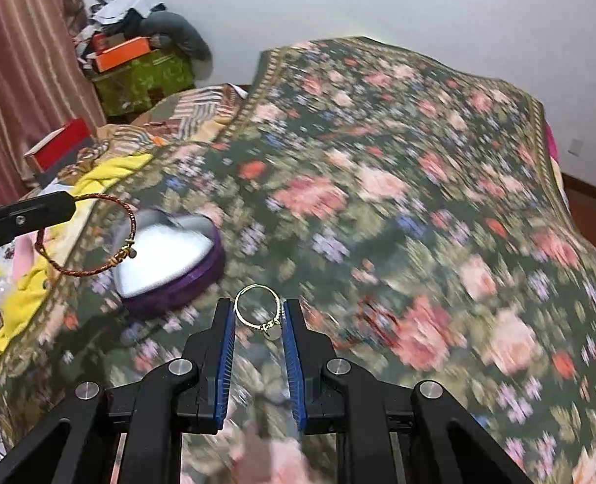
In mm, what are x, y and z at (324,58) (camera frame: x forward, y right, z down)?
(625, 76, -431)

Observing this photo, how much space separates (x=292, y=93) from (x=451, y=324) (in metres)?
0.54

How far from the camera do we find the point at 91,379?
172 mm

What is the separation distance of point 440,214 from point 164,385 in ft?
0.83

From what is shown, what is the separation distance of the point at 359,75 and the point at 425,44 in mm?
842

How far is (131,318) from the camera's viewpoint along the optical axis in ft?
0.71

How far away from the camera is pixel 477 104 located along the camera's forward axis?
0.56 m

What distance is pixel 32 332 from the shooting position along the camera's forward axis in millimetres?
238

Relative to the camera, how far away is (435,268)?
0.23 meters

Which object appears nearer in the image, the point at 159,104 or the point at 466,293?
the point at 466,293

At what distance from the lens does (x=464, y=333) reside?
0.630ft

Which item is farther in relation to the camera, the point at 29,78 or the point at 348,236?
the point at 29,78

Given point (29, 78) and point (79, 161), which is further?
point (29, 78)

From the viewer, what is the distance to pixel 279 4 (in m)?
1.17

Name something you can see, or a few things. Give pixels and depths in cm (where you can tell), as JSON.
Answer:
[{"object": "red braided bracelet", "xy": [91, 236]}, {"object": "heart-shaped box", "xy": [169, 262], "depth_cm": 23.2}, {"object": "floral bedspread", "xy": [434, 204], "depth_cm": 27.5}, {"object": "thin gold bangle", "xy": [257, 307]}]

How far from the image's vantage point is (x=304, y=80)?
59.8 centimetres

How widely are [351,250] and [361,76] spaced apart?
0.56 m

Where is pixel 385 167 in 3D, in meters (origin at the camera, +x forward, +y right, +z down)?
(0.319, 0.099, -0.081)
